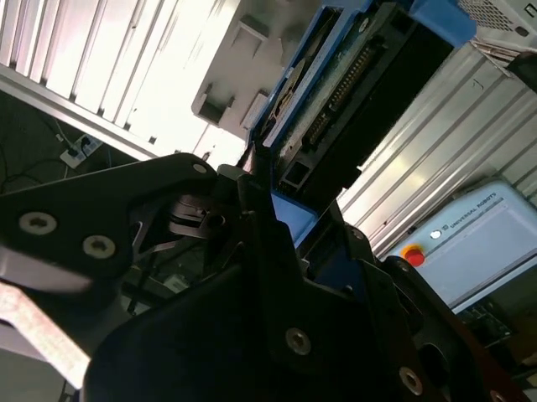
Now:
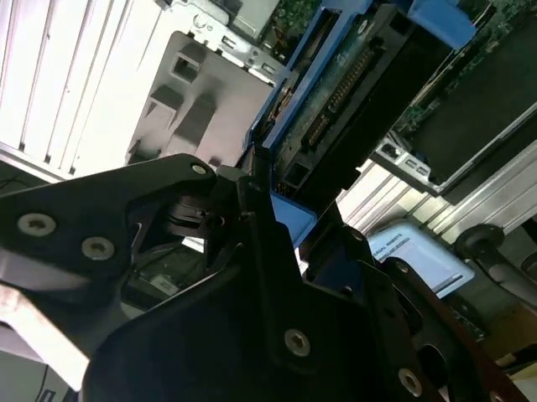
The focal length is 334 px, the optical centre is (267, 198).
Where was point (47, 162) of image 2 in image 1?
[99, 115]
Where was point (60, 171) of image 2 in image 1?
[114, 125]
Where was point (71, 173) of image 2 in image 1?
[126, 129]
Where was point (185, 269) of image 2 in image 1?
[200, 269]
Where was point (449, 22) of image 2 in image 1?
moved
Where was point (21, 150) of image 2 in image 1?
[72, 100]
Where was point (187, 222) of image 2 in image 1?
on the gripper
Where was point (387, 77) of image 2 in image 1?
moved
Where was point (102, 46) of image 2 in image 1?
out of view
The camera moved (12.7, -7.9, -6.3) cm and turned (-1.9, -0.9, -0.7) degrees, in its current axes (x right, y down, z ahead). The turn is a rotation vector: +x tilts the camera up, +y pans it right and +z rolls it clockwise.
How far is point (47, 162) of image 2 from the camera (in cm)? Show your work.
Match in image 1: (99, 115)
Lens distortion: small
With the camera's turn undone = (99, 115) rotated by (1.9, 0.9, 0.7) degrees = (105, 102)
Shift in y = 102 - 162 = -60 px
Pixels from centre = 102 - 198 = -96 px
Depth = (focal length * move down - pixels from centre * move ahead) / shift = (334 * (-7.9) - (-96) * (-6.3)) / (-60) = (-2638.6 - 604.8) / (-60) = -3243.4 / (-60) = 54.1 cm
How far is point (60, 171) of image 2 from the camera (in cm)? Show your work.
Match in image 1: (114, 125)
Lens distortion: small
With the camera's turn undone = (114, 125) rotated by (1.9, 0.9, 0.7) degrees = (120, 112)
Shift in x = 120 - 60 = 60 px
Pixels from centre = 120 - 267 = -147 px
Depth = (focal length * move right - pixels from centre * move ahead) / shift = (334 * 12.7 - (-147) * (-6.3)) / 60 = (4241.8 - 926.1) / 60 = 3315.7 / 60 = 55.3 cm
